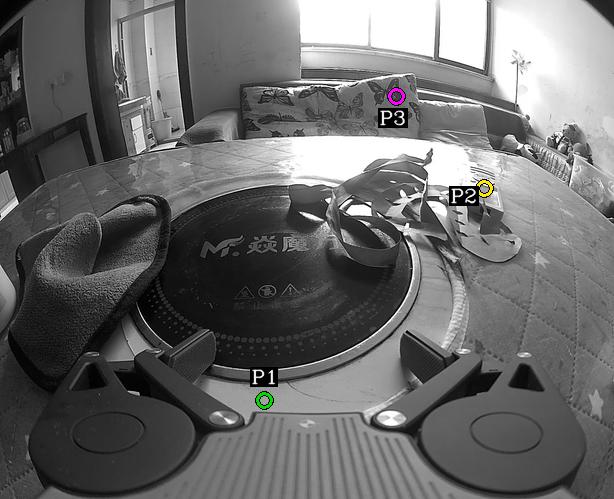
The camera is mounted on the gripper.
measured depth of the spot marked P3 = 63 inches
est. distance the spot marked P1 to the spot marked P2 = 13 inches
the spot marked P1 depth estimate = 5 inches
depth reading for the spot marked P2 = 12 inches
